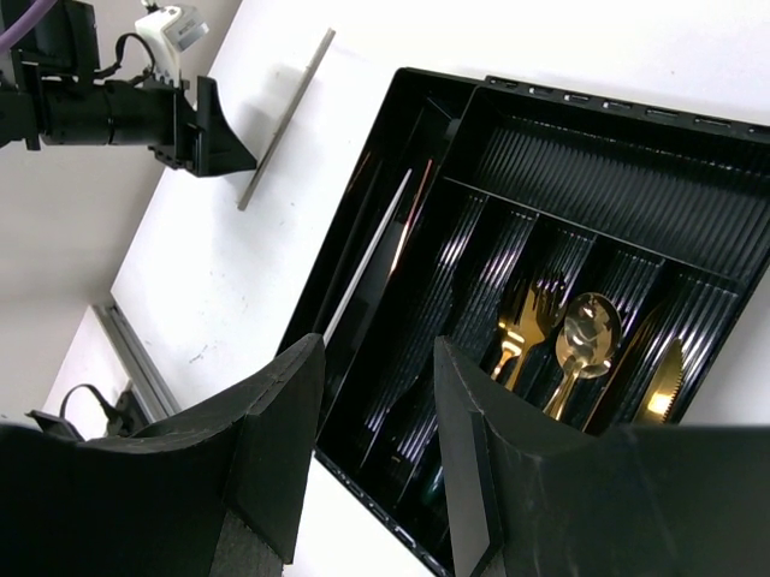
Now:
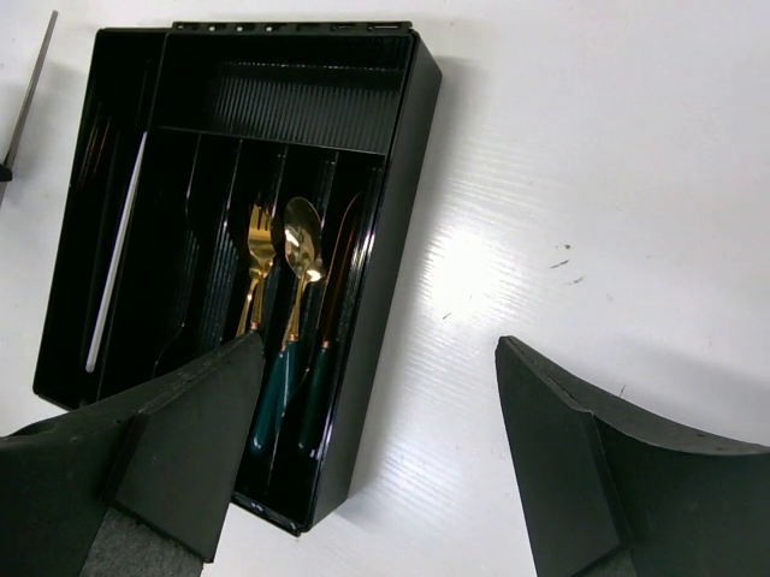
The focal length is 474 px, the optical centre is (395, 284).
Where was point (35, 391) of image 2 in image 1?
hidden
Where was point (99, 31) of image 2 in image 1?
[399, 69]
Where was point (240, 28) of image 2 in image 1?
[568, 97]
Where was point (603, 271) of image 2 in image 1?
out of view
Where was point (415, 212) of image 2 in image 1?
[732, 340]
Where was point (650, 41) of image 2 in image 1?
out of view
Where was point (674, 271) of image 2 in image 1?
out of view
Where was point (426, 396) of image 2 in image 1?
hidden
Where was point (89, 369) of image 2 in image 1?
hidden
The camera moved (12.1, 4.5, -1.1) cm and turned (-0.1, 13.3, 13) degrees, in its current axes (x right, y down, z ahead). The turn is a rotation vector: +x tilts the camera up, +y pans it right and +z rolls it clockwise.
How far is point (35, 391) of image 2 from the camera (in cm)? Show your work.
In image 1: hidden, so can't triangulate
Estimated depth: about 40.6 cm
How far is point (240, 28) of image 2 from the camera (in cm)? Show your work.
In image 1: (568, 97)
Lens distortion: small
Without the rotation = (568, 97) rotated by (0.1, -13.3, -13) degrees = (409, 84)
Parallax in x = 409 - 240 = 169 px
Pixels from centre = 409 - 395 = 14 px
Depth = (focal length * move right - pixels from centre * move ahead) / parallax = (474 * 12.1 - 14 * (-1.1)) / 169 = (5735.4 - (-15.4)) / 169 = 5750.8 / 169 = 34.0 cm
